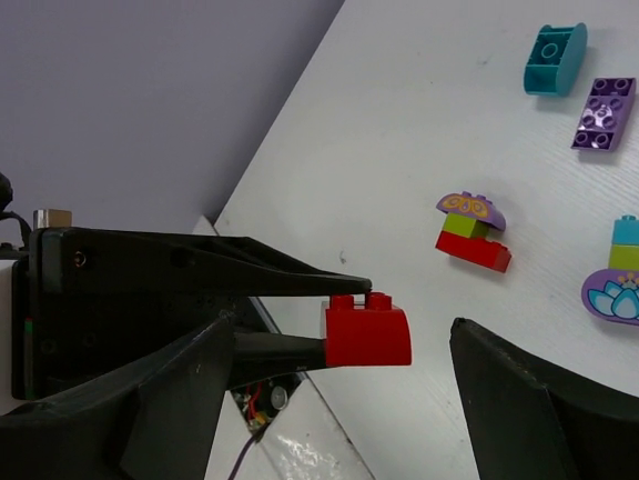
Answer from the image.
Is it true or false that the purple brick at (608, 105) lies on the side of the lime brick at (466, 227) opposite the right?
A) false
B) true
A
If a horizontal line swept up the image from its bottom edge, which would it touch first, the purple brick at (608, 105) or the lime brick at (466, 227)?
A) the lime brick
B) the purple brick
A
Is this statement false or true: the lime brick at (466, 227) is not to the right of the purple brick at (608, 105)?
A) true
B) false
A
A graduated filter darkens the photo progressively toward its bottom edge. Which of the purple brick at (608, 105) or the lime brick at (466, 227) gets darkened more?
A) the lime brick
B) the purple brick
A
